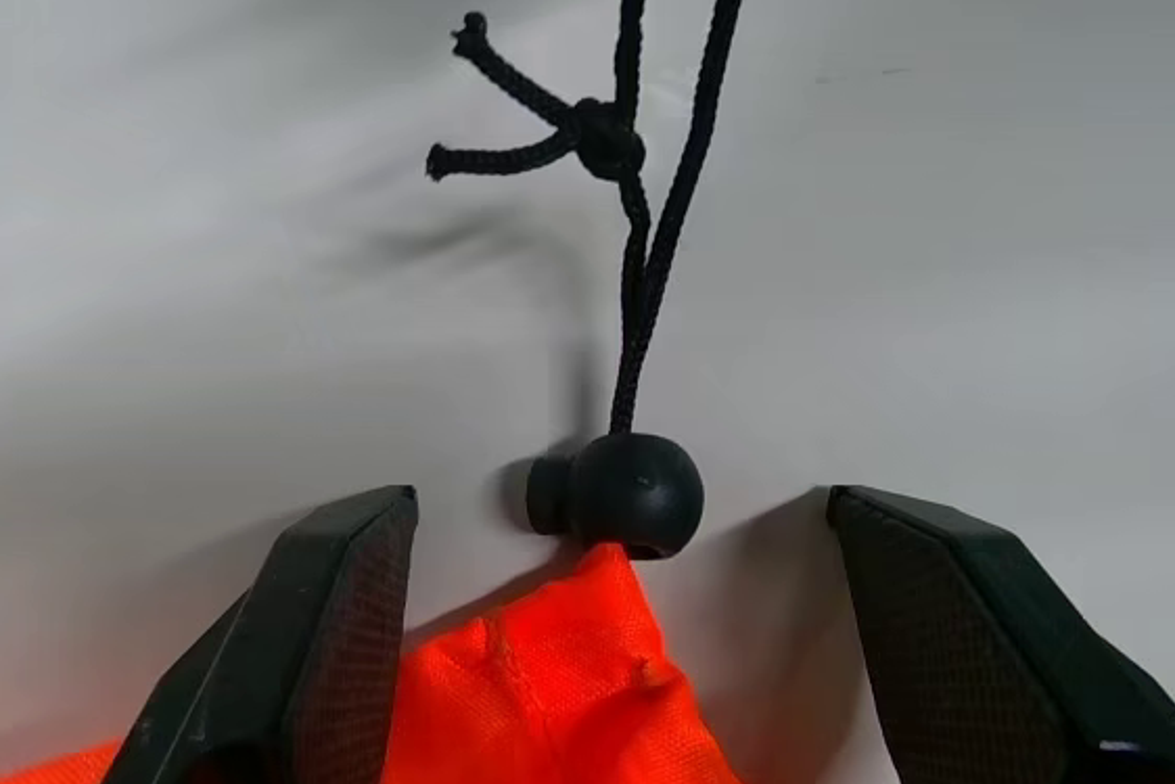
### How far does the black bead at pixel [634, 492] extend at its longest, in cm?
Around 2.1 cm long.

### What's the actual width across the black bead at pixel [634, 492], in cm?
Best guess: 1.3 cm.

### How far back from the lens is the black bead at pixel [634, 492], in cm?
The black bead at pixel [634, 492] sits about 9.2 cm away.

